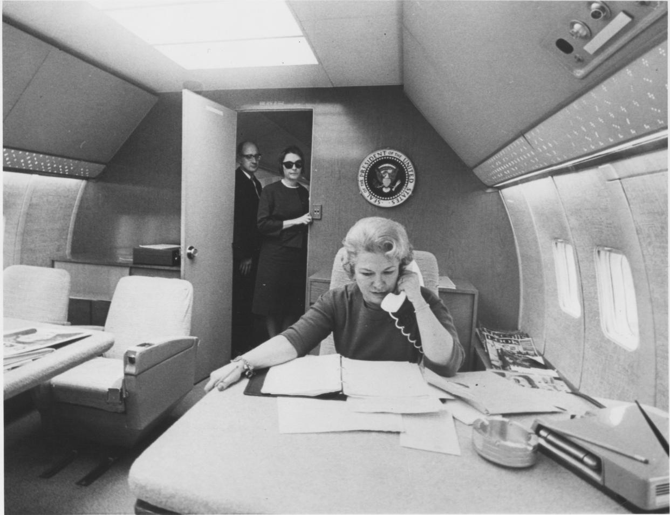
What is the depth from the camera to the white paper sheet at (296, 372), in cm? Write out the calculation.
Edges: (262, 383), (341, 378)
Actual span across the line of sight ≈ 26.2 cm
Span in the image = √((341 - 262)² + (383 - 378)²) = 79 px
Focal length ≈ 430 px
Depth = focal length × actual span / span in the image = 430 × 26.2 / 79 = 142.6 cm
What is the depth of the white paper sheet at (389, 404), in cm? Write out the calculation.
Edges: (347, 405), (443, 404)
Actual span across the line of sight ≈ 27.8 cm
Span in the image = √((443 - 347)² + (405 - 404)²) = 96 px
Depth = focal length × actual span / span in the image = 430 × 27.8 / 96 = 124.5 cm
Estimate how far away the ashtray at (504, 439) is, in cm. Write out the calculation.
Edges: (472, 442), (537, 442)
Actual span across the line of sight ≈ 15.7 cm
Span in the image = 537 - 472 = 65 px
Depth = focal length × actual span / span in the image = 430 × 15.7 / 65 = 103.9 cm
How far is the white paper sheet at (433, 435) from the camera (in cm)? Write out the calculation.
Edges: (399, 439), (458, 439)
Actual span across the line of sight ≈ 15.5 cm
Span in the image = 458 - 399 = 59 px
Depth = focal length × actual span / span in the image = 430 × 15.5 / 59 = 113.0 cm
